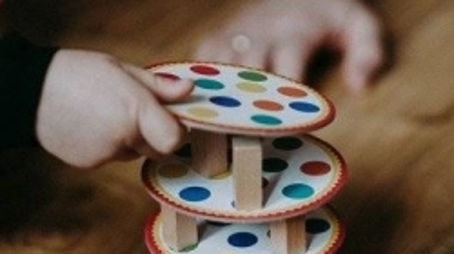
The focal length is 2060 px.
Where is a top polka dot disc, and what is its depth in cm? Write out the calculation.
Position in the image: (246, 100)
Endpoints: (151, 69), (333, 115)
Span in the image = √((333 − 151)² + (115 − 69)²) = 188 px
Physical span ≈ 9.0 cm
Distance = focal length × physical span / span in the image = 2060 × 9.0 / 188 = 98.6 cm
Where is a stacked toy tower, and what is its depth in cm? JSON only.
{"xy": [251, 238], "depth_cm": 101.9}
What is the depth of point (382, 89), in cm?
130.9
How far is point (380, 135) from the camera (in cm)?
125.7
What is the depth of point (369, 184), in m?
1.205
